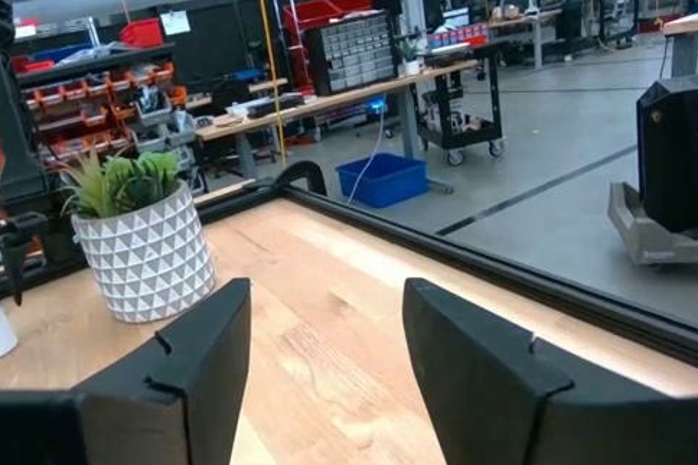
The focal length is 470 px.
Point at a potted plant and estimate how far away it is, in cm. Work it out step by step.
Position in the image: (136, 215)
Opposite edges: (83, 252), (193, 208)
Size in the image = sqrt((193 - 83)^2 + (252 - 208)^2) = 118 px
True size: about 12.2 cm
Distance = focal length * true size / size in the image = 470 * 12.2 / 118 = 48.6 cm
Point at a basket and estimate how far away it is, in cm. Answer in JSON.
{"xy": [395, 182], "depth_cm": 279.5}
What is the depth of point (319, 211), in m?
0.70
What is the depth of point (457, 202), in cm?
261.8
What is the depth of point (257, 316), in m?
0.46
